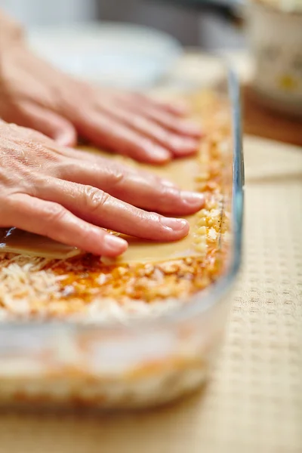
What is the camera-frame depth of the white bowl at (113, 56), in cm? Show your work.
Edges: (26, 36), (178, 56)
Real size across the line of sight ≈ 12.0 cm
Size in the image = √((178 - 26)² + (56 - 36)²) = 153 px
Focal length ≈ 970 px
Depth = focal length · real size / size in the image = 970 · 12.0 / 153 = 76.1 cm
